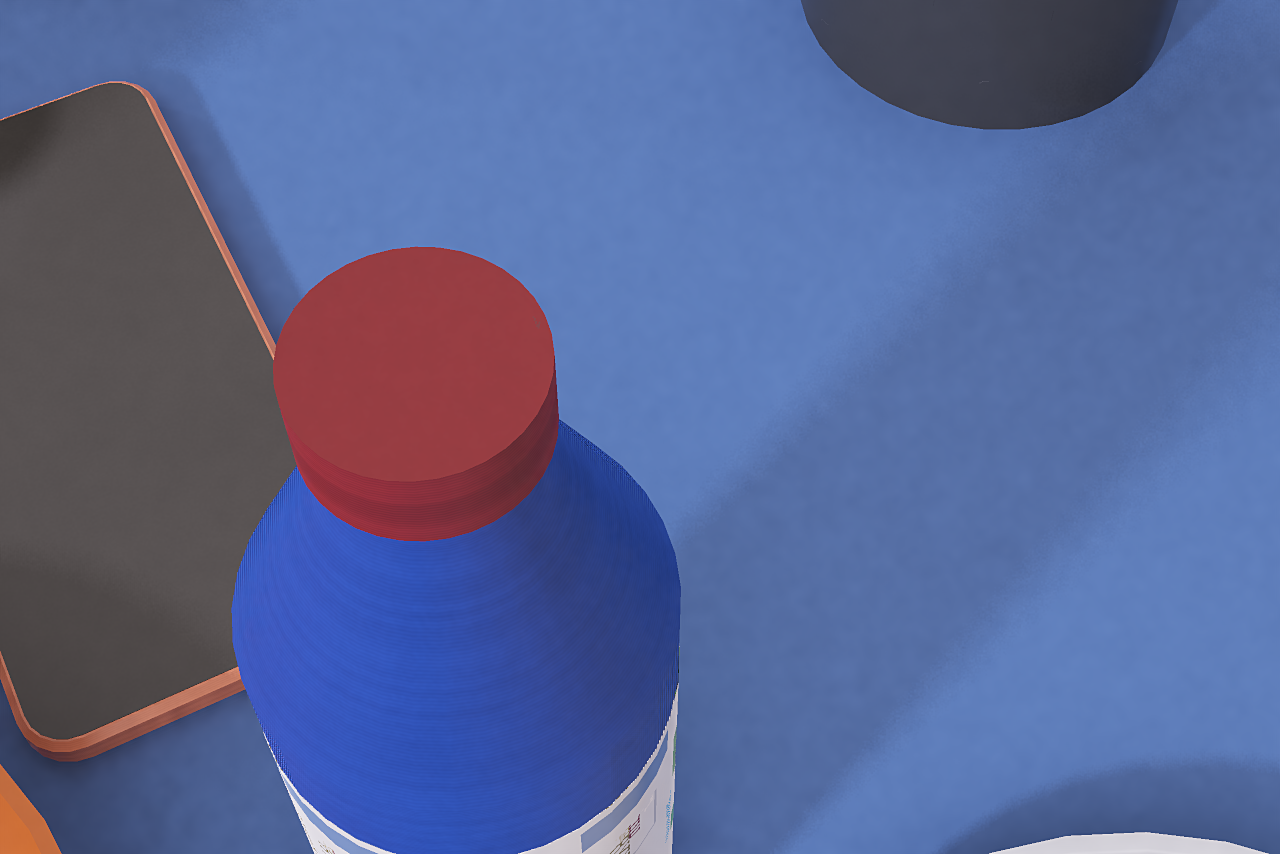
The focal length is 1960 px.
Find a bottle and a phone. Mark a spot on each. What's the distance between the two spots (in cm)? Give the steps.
Bottle: pixel (455, 583), depth ≈ 22.2 cm
Phone: pixel (122, 427), depth ≈ 41.4 cm
Difference in the image plane ≈ 9.0 cm
Depth difference = 41.4 − 22.2 = 19.2 cm
Straight-line distance = √(difference in the image plane² + depth difference²) = √(9.0² + 19.2²) = 21.2 cm
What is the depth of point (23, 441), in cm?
41.2
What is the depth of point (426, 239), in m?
0.450
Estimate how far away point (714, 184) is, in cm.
45.8
